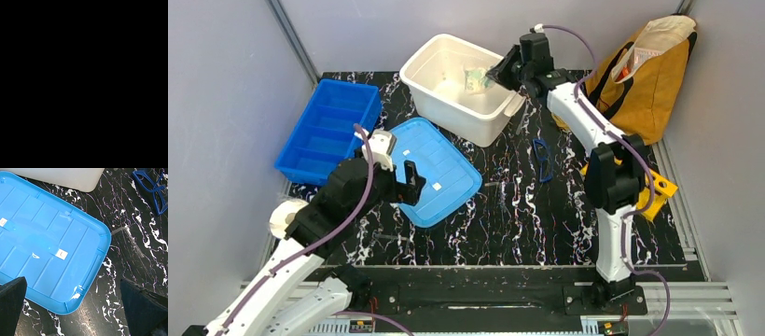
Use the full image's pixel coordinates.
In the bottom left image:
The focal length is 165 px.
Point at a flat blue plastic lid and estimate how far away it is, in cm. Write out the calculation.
Location: (23, 254)
Endpoints: (1, 283), (49, 193)
Size in the image = √((49 − 1)² + (283 − 193)²) = 102 px
Actual size ≈ 24.2 cm
Distance from the camera = focal length × actual size / size in the image = 165 × 24.2 / 102 = 39.1 cm
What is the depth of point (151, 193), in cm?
47.5
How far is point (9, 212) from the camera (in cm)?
38.4
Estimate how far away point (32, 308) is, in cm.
34.4
